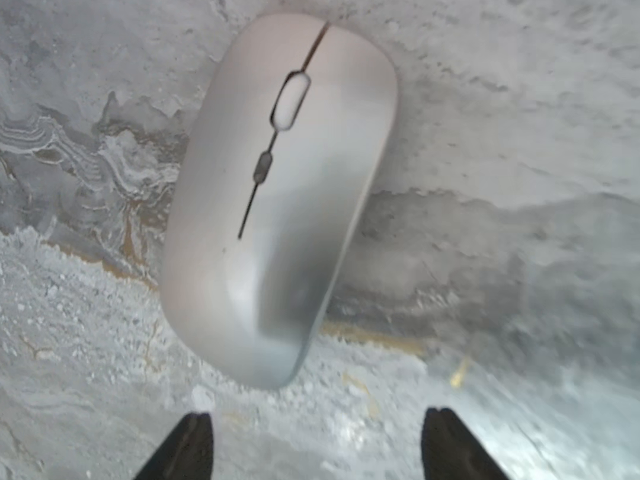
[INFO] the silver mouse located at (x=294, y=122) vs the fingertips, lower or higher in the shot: higher
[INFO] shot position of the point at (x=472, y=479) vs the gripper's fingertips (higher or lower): lower
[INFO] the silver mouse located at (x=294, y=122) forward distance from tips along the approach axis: 40 millimetres
